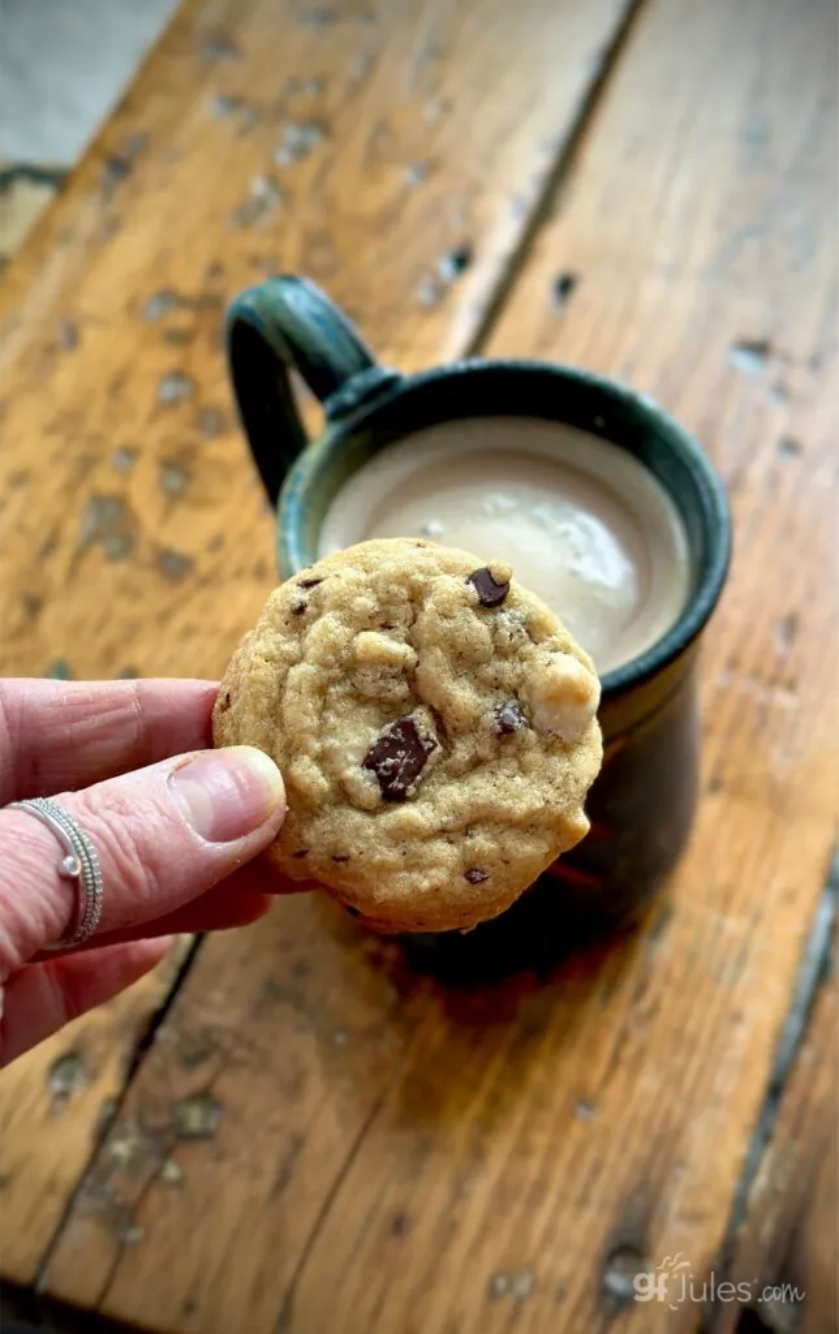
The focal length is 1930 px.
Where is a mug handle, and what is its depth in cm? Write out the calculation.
Position in the image: (280, 348)
Edges: (275, 506), (301, 279)
Size in the image = √((301 - 275)² + (506 - 279)²) = 228 px
Actual size ≈ 4.7 cm
Depth = focal length × actual size / size in the image = 1930 × 4.7 / 228 = 39.8 cm
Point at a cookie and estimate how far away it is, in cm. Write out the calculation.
Position in the image: (416, 731)
Edges: (326, 560), (507, 904)
Size in the image = √((507 - 326)² + (904 - 560)²) = 389 px
Actual size ≈ 6.9 cm
Depth = focal length × actual size / size in the image = 1930 × 6.9 / 389 = 34.2 cm
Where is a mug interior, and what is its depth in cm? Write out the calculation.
Position in the image: (525, 401)
Edges: (330, 430), (726, 506)
Size in the image = √((726 - 330)² + (506 - 430)²) = 403 px
Actual size ≈ 8.3 cm
Depth = focal length × actual size / size in the image = 1930 × 8.3 / 403 = 39.7 cm
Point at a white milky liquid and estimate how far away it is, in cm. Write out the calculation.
Position in the image: (536, 521)
Edges: (370, 460), (687, 577)
Size in the image = √((687 - 370)² + (577 - 460)²) = 338 px
Actual size ≈ 7.0 cm
Depth = focal length × actual size / size in the image = 1930 × 7.0 / 338 = 40.0 cm
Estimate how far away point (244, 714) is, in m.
0.350
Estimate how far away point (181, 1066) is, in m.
0.432
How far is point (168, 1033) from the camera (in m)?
0.437
